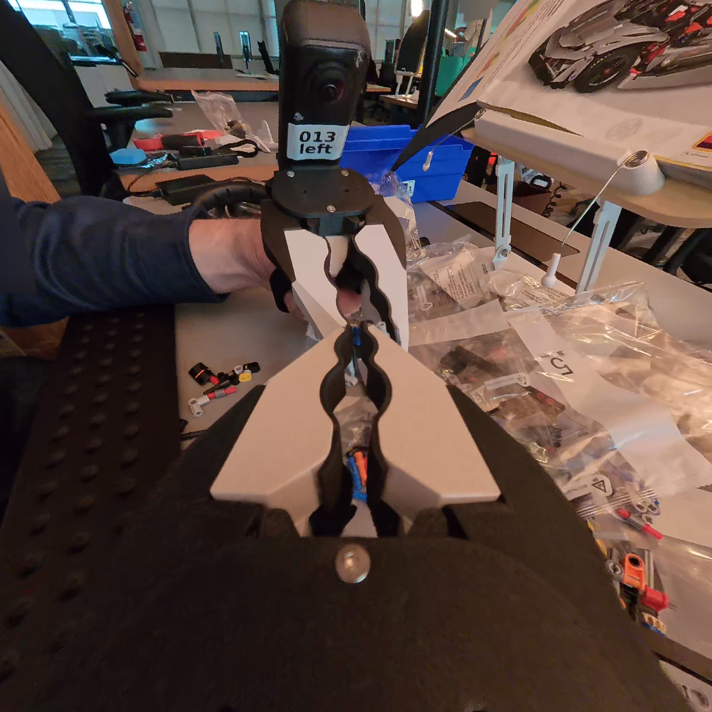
Input: Let me know the depth of the open instruction booklet at column 577, row 85. Use mm. No need to be exact. Spell it out.
Output: Two hundred fifty-five millimetres.
Input: How much larger is the depth of the point at column 464, row 55 than that of the point at column 303, row 213, in mm? No need to be exact. Spell it out.
Output: Two thousand two hundred sixty-nine millimetres.
Input: Is the point at column 174, row 4 more remote from the camera than the point at column 553, row 451? (yes/no)
Output: Yes.
Input: distance from camera to the point at column 621, row 313, in mm? No need to be exact. Spell it out.
Output: Two hundred ninety-seven millimetres.
